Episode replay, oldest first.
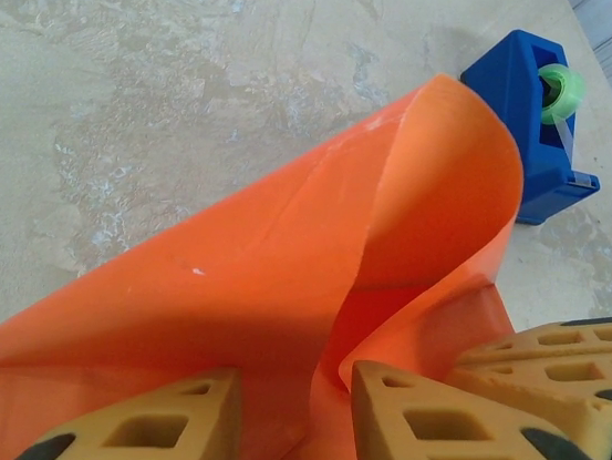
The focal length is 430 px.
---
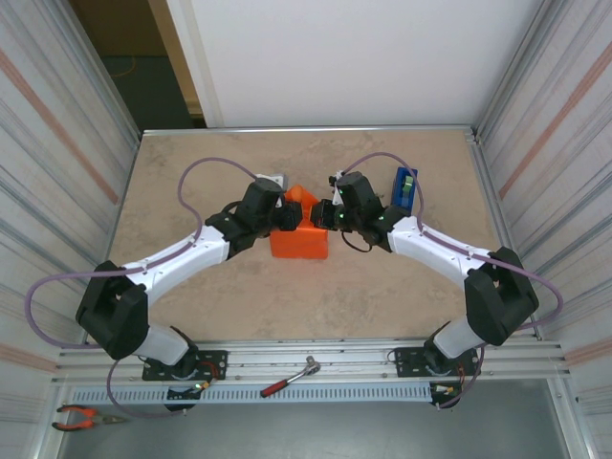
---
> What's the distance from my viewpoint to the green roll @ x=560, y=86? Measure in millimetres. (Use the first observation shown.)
352
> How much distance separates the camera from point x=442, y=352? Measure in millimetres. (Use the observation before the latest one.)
122
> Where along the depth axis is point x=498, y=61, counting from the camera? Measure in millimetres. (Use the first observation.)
378
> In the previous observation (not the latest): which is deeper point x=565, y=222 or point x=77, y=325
point x=565, y=222
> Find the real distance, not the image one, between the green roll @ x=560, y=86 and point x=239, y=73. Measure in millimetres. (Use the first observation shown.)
258
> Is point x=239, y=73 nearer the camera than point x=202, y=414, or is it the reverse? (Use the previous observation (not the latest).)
point x=202, y=414
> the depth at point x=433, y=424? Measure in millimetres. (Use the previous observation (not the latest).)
73
